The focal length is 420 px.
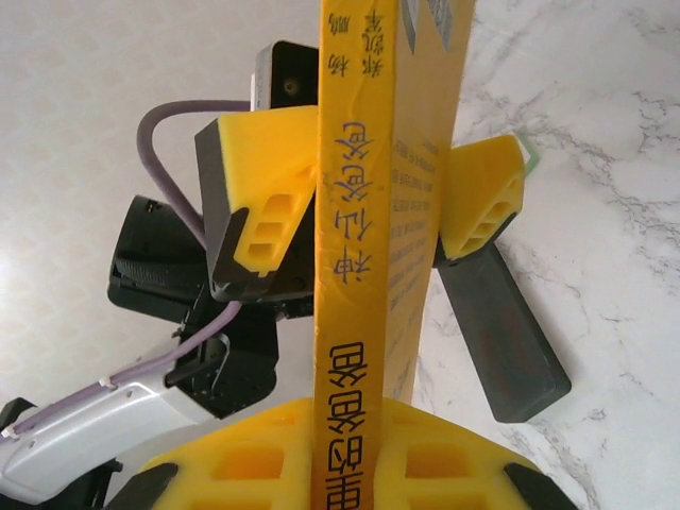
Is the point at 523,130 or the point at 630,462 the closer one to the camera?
the point at 630,462

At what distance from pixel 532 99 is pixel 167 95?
504 millimetres

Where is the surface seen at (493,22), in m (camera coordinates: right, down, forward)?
(0.192, -0.293, 0.520)

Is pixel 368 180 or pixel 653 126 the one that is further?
pixel 653 126

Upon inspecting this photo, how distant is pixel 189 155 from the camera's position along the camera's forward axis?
0.644 meters

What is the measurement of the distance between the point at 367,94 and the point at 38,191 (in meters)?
0.710

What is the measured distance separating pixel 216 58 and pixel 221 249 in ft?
2.008

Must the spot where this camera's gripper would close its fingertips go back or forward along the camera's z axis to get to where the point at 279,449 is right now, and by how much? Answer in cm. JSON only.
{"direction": "back", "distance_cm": 2.5}

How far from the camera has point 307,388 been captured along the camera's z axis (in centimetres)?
82.1

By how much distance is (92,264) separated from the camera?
0.656 m

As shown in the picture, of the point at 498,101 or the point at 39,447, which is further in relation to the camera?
the point at 498,101

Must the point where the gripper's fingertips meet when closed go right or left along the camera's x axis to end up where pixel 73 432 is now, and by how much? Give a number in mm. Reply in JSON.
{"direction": "left", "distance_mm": 180}

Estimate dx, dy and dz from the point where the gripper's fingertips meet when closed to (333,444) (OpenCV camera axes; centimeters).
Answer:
(-0.2, -0.5, -2.8)

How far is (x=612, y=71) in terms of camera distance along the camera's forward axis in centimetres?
34.6

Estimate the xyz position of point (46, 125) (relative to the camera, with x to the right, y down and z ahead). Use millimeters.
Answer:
(-421, -183, 584)

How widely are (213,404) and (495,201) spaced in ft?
0.655

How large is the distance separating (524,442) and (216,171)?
366mm

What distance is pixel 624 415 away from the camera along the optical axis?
0.936ft

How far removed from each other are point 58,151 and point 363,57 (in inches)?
27.17

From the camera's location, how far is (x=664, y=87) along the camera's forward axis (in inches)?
11.93

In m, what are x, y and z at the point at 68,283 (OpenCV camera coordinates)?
(-0.436, 0.046, 0.655)

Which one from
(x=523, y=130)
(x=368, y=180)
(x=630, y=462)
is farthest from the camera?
(x=523, y=130)

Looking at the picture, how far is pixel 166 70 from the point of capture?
1.997ft

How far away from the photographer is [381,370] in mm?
66

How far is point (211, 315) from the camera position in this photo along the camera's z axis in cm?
23.4

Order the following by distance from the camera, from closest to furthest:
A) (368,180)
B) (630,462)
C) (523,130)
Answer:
1. (368,180)
2. (630,462)
3. (523,130)

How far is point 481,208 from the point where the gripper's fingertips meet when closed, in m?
0.119
